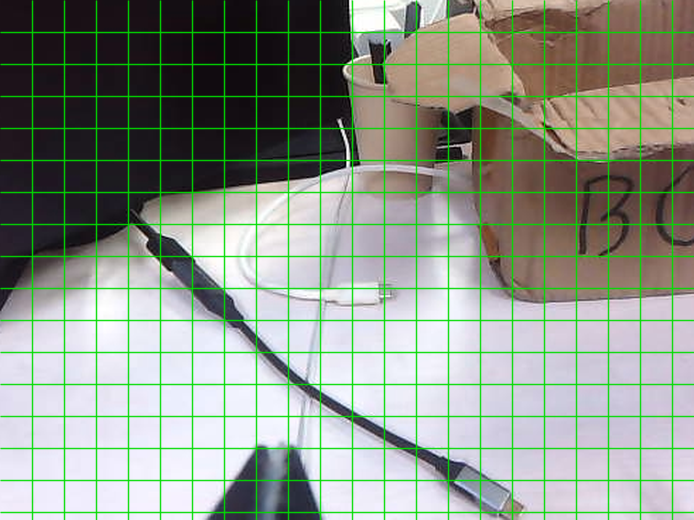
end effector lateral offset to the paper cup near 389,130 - Right: 39 millimeters.
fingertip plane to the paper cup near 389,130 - 356 millimeters.
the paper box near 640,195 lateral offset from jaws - Right: 163 millimeters.
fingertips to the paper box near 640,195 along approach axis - 234 millimeters.
